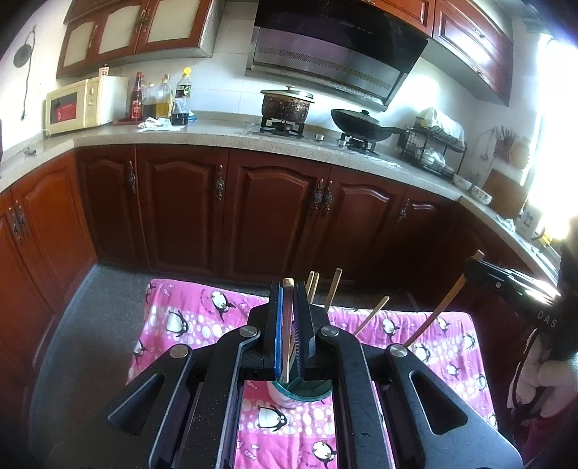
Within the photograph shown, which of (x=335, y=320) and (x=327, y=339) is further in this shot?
(x=335, y=320)

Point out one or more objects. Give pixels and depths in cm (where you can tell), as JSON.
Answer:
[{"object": "thin pale chopstick", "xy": [286, 324]}, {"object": "pink penguin-print cloth", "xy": [202, 310], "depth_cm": 40.6}, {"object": "microwave", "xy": [83, 104]}]

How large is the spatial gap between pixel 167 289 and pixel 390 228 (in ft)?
3.28

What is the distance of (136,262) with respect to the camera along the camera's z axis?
3.313 feet

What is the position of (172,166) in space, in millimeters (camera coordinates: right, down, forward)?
(-446, -276, 768)

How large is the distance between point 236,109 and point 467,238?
4.863 ft

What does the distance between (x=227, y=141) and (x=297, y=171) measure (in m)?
0.29

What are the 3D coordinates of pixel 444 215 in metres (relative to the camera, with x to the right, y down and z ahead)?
(0.895, -0.118, 1.017)

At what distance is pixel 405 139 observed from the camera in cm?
127.0

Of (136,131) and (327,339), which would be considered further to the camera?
(136,131)

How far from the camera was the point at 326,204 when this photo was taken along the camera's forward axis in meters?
0.93

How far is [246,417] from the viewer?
0.28m

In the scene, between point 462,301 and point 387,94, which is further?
point 387,94

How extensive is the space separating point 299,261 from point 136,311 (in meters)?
0.88

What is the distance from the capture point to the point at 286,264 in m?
1.10

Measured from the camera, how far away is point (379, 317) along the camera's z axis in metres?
0.46

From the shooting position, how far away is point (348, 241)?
105.2cm

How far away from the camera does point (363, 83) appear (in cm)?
103.5
